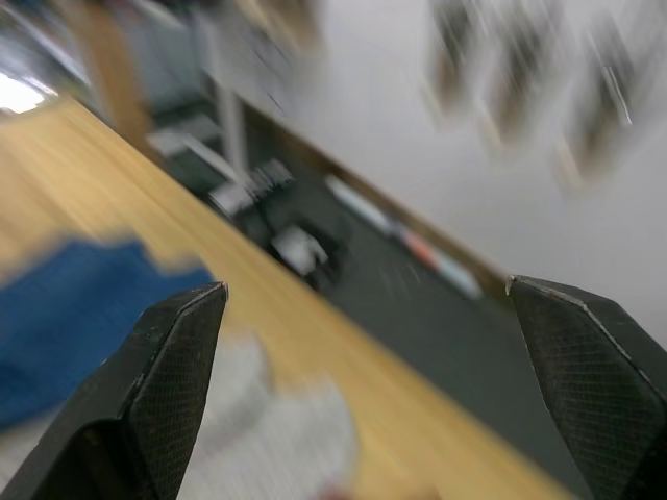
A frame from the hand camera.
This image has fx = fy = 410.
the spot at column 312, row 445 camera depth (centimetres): 25.5
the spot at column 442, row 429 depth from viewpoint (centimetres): 27.6
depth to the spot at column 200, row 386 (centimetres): 8.7
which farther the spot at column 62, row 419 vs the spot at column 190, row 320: spot at column 190, row 320
